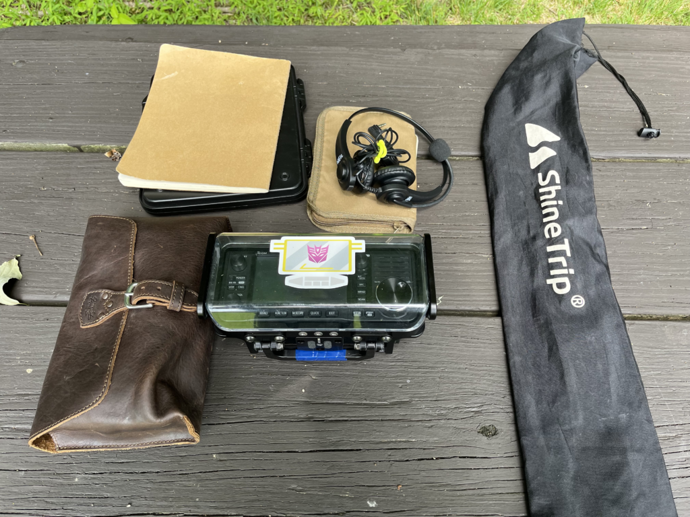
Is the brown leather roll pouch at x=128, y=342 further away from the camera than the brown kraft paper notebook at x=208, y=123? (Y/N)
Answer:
N
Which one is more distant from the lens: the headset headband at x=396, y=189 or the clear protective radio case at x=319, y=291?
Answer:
The headset headband
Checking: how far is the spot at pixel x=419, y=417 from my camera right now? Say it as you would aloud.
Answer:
Four hundred thirty-five millimetres
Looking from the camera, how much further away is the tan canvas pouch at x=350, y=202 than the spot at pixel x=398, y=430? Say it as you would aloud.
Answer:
Sixty-six millimetres
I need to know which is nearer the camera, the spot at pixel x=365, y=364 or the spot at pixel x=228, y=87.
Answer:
The spot at pixel x=365, y=364
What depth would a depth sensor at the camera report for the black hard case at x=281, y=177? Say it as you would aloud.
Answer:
Five hundred millimetres
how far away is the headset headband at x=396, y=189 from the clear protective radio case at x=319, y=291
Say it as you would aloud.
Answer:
One hundred forty-two millimetres
